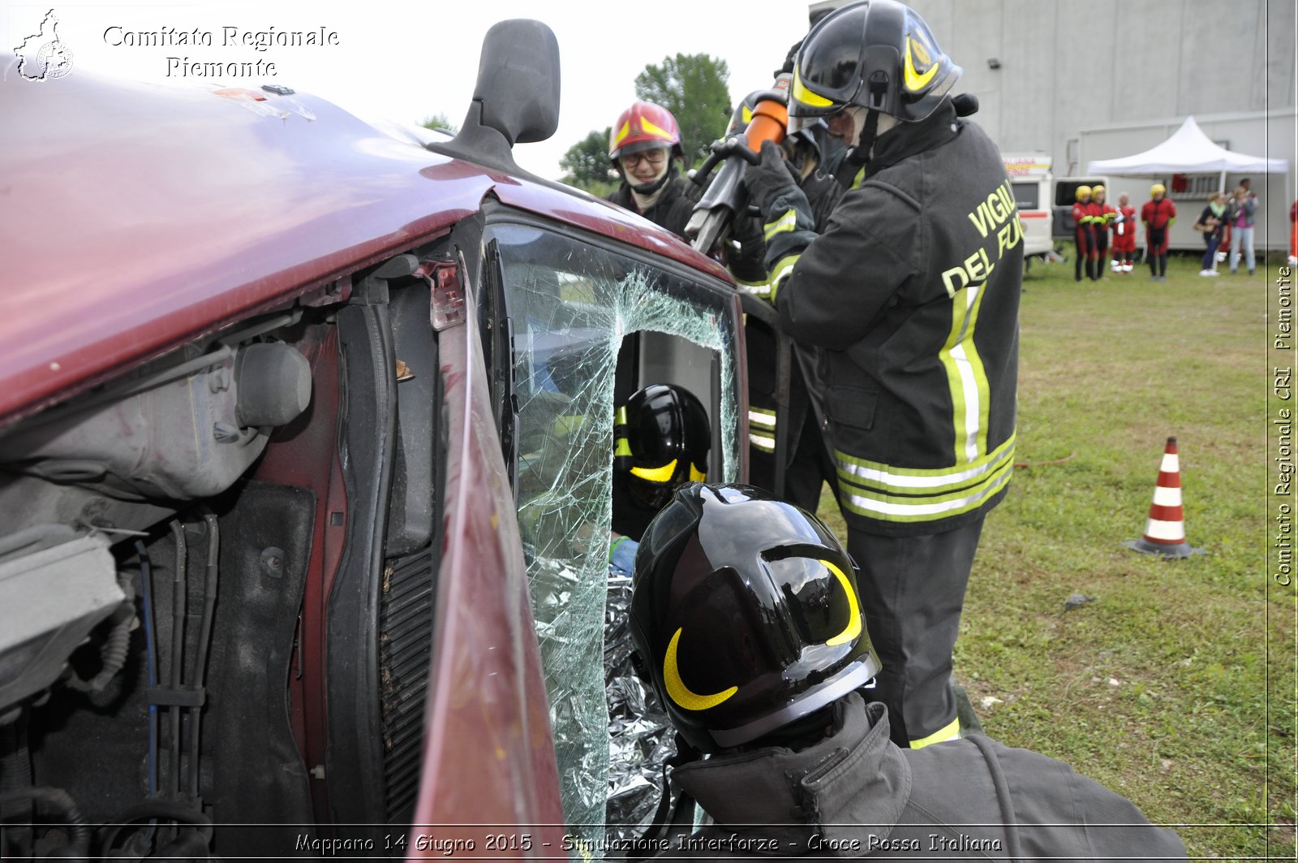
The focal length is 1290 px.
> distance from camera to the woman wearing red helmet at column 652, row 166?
The woman wearing red helmet at column 652, row 166 is at a depth of 176.0 in.
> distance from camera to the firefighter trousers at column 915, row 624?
The firefighter trousers at column 915, row 624 is at a depth of 106.4 in.
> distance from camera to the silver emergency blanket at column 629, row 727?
The silver emergency blanket at column 629, row 727 is at a depth of 95.5 in.
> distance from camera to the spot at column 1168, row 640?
The spot at column 1168, row 640 is at a depth of 134.9 in.
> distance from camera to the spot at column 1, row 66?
The spot at column 1, row 66 is at a depth of 62.5 in.
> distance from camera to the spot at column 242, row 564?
The spot at column 242, row 564 is at a depth of 68.1 in.
